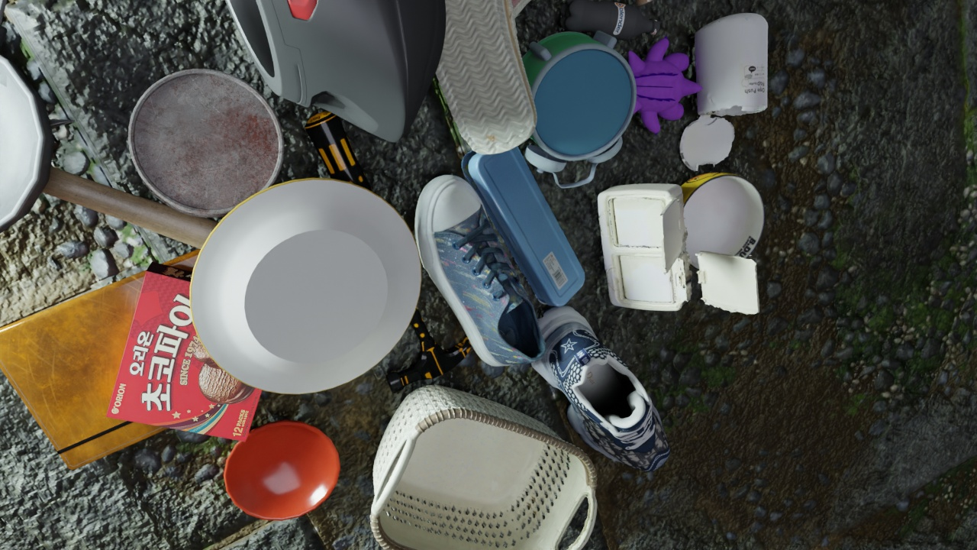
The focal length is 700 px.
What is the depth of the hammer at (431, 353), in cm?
75.0
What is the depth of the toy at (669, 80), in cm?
77.1
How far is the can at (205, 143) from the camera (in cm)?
64.6
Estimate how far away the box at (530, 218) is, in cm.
79.4
